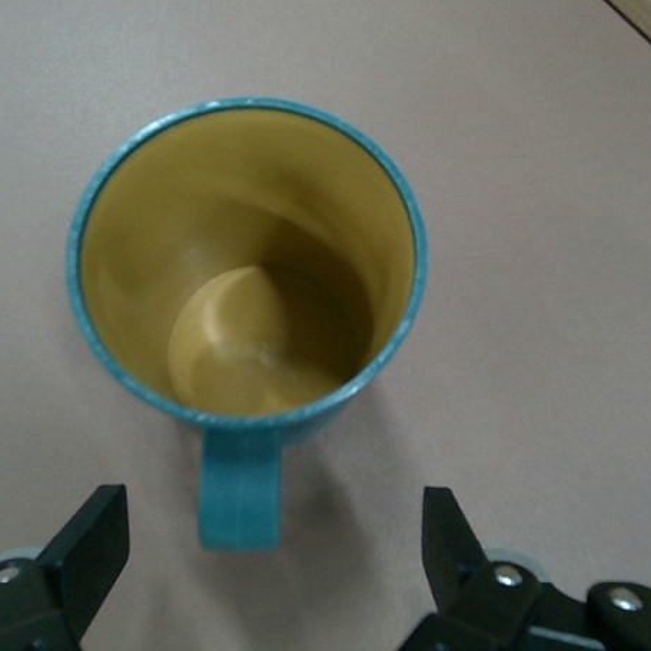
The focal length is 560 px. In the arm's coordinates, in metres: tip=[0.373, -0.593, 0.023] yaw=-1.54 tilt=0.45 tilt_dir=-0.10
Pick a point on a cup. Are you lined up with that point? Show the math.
Cup: pixel (245, 246)
Going straight down, the gripper lands at: (274, 523)
Error right in the picture ≈ -0.011 m
Error up in the picture ≈ 0.097 m
Picture right, in the arm's axes = (cos(yaw), sin(yaw)) = (cos(-1.54), sin(-1.54)) = (0.031, -1.000)
Picture up, in the arm's axes = (-sin(yaw), cos(yaw)) = (1.000, 0.031)
Move = error right × picture right + error up × picture up = -0.011 × (0.031, -1.000) + 0.097 × (1.000, 0.031) = (0.097, 0.014) m
New position = tip + move = (0.373, -0.593) + (0.097, 0.014) = (0.470, -0.579) m
Length of the move = √(0.097² + 0.014²) = 0.098 m
Lined up (within 0.02 m)? 0.098 ≥ 0.02, so no
